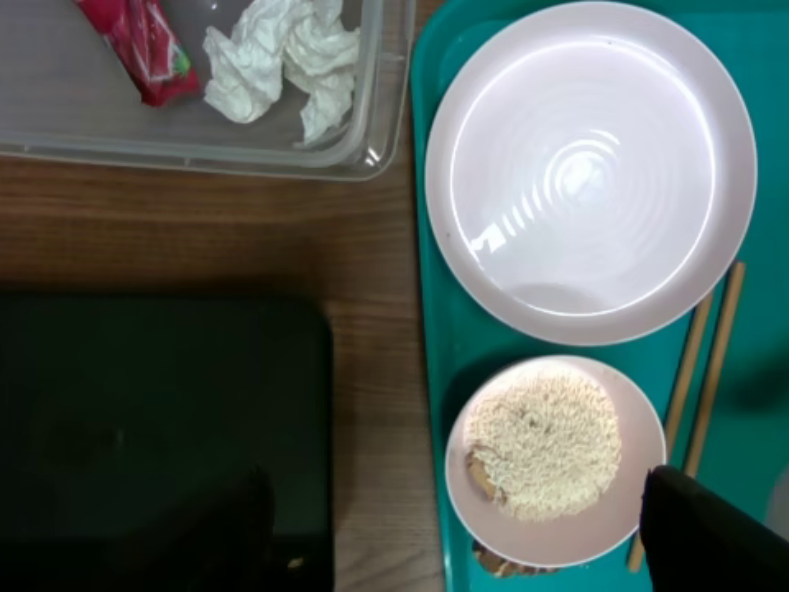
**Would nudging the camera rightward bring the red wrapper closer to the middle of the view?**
no

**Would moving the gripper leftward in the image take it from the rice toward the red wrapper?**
yes

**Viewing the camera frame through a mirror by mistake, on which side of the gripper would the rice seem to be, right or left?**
left

